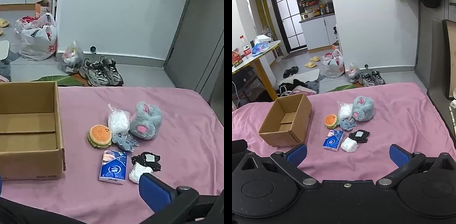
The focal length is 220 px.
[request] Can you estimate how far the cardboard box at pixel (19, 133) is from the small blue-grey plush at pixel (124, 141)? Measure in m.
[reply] 0.240 m
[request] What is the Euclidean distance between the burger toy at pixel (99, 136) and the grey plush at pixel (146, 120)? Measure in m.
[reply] 0.116 m
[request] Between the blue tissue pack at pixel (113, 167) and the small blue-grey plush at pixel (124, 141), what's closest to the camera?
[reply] The blue tissue pack
